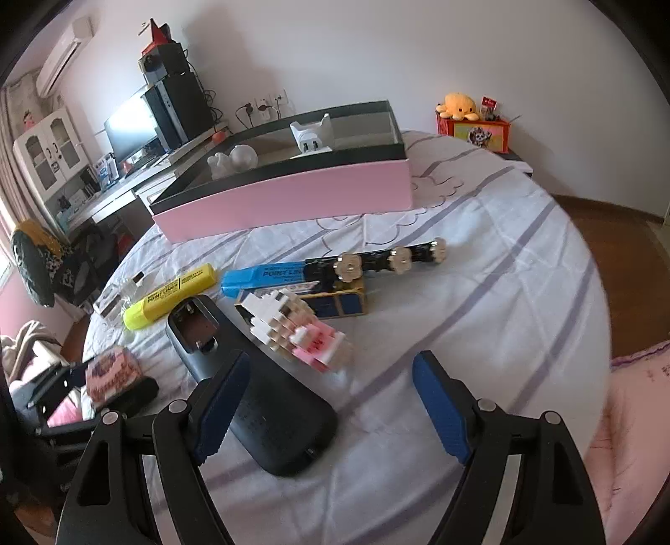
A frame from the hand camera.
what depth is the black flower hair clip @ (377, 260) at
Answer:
Estimated at 142 mm.
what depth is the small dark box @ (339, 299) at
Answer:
Estimated at 141 mm.
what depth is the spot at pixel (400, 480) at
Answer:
Estimated at 82 mm.
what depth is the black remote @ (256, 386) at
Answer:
Estimated at 120 mm.
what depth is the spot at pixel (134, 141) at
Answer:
Estimated at 1049 mm.
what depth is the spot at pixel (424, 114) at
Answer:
Estimated at 1009 mm.
